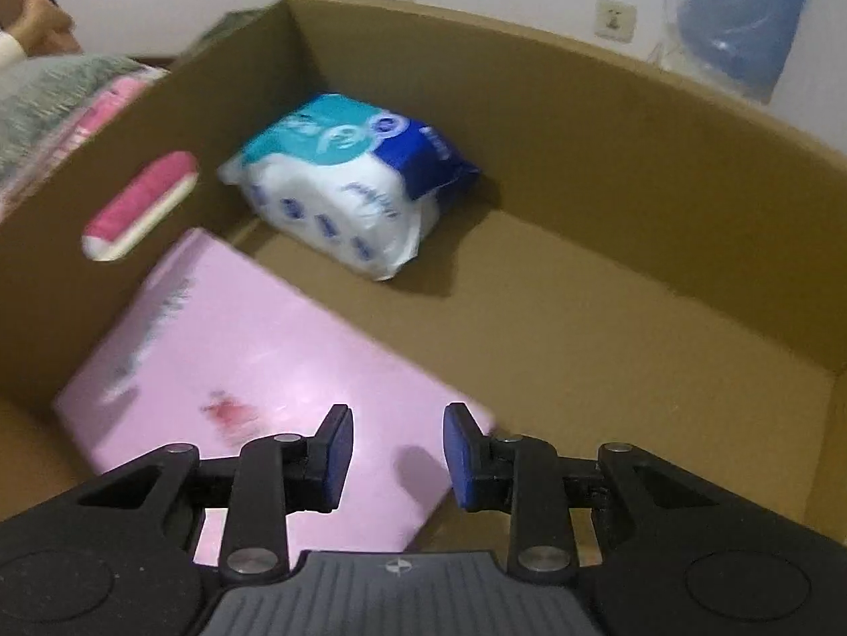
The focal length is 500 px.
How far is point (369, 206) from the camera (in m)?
0.23
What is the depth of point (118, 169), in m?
0.21
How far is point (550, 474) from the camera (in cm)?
7.9
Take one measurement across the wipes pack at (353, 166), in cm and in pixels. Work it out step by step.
Physical size: about 8.6 cm
Edges: (297, 236), (396, 114)
Size in pixels = sqrt((396 - 297)^2 + (236 - 114)^2) = 157 px
